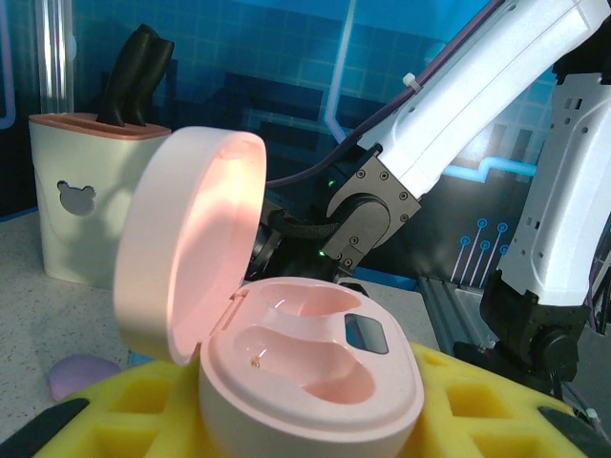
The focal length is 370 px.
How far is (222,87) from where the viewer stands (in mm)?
653

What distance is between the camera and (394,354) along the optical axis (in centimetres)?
7.5

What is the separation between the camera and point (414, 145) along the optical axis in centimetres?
26.7

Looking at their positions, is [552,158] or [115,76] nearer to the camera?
[552,158]

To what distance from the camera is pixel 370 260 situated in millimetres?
715

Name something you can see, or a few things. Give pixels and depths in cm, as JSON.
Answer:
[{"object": "open pink case", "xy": [310, 383], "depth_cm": 7.2}]

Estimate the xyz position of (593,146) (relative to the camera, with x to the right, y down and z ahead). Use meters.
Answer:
(0.227, -0.065, 0.290)

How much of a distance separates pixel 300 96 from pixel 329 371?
2.049 ft

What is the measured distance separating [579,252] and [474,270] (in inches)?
15.10

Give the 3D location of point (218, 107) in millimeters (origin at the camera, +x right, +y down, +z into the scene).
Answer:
(-157, -217, 665)

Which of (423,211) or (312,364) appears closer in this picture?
(312,364)

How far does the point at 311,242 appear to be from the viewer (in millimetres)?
297

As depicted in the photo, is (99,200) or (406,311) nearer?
(99,200)

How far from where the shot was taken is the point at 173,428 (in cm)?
6.2

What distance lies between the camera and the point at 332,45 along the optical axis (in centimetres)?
61.0

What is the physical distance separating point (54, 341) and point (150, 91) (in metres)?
0.316

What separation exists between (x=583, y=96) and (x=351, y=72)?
15.31 inches

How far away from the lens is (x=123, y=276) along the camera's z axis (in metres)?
0.060
